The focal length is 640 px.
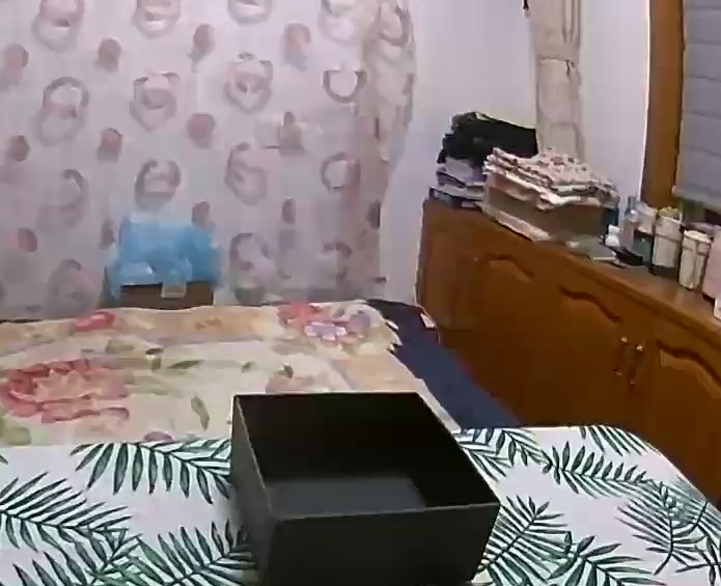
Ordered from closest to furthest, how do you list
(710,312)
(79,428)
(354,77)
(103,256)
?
(79,428) → (710,312) → (103,256) → (354,77)

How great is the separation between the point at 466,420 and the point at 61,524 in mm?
966

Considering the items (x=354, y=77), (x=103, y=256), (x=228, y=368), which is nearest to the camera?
(x=228, y=368)

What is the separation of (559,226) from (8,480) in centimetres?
177.0

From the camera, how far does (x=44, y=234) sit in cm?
196.6

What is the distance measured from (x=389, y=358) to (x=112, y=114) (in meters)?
1.253

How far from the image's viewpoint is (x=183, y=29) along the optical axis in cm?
199.5

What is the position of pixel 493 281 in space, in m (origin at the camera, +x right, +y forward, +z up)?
(0.442, 2.099, 0.052)

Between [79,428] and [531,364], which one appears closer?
[79,428]

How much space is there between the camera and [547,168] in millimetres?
1953

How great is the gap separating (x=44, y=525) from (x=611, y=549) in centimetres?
37.5

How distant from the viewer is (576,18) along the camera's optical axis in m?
2.108

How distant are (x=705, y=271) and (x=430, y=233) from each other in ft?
3.674

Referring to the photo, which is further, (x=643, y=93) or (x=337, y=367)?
(x=643, y=93)

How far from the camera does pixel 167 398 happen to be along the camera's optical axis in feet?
3.660

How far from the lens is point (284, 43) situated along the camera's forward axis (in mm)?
2122

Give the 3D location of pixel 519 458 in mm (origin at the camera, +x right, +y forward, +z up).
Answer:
(130, 489, -123)

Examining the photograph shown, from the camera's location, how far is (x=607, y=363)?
5.262 ft

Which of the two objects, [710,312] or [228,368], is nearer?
[228,368]

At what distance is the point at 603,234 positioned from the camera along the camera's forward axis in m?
1.940

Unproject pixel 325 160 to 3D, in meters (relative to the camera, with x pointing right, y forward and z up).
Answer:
(-0.106, 2.268, 0.476)

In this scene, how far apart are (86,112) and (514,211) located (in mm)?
1402

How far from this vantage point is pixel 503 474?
0.464 meters
